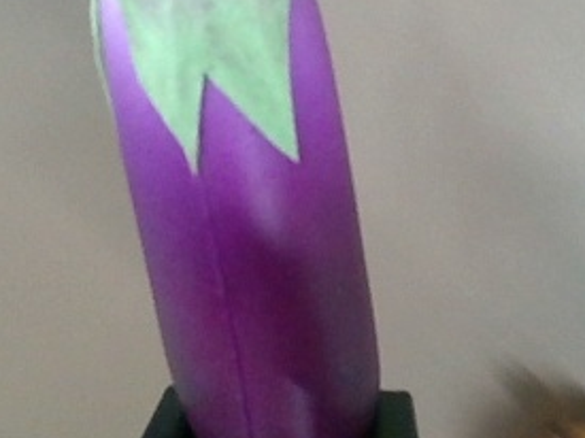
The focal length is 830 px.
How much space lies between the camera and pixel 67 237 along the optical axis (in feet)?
1.407

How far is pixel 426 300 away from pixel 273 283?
289 millimetres

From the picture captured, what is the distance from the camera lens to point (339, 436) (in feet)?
0.464

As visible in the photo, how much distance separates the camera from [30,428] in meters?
0.464

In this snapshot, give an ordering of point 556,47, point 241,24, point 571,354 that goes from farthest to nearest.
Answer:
point 571,354
point 556,47
point 241,24

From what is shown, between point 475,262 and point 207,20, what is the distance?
0.306m

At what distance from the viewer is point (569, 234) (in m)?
0.388

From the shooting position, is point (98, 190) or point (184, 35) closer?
point (184, 35)

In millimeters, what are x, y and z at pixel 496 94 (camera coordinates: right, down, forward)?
(95, -58, 375)

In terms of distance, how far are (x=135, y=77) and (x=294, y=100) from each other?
23 millimetres

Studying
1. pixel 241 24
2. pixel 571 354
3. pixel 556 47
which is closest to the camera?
pixel 241 24

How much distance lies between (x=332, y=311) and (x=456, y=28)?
10.45 inches

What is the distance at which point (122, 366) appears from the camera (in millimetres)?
445

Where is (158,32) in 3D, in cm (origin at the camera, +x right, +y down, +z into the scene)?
(-1.9, -2.6, 11.6)

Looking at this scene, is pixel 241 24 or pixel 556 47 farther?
pixel 556 47

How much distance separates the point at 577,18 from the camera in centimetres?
36.0

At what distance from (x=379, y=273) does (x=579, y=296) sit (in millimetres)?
98

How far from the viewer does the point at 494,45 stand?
1.211ft

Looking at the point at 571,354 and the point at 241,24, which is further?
the point at 571,354

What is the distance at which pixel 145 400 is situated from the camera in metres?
0.449

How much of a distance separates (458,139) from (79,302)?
0.212m

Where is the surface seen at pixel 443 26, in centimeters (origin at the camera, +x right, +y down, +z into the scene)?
(6.9, -8.9, 37.0)

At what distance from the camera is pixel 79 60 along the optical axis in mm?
402
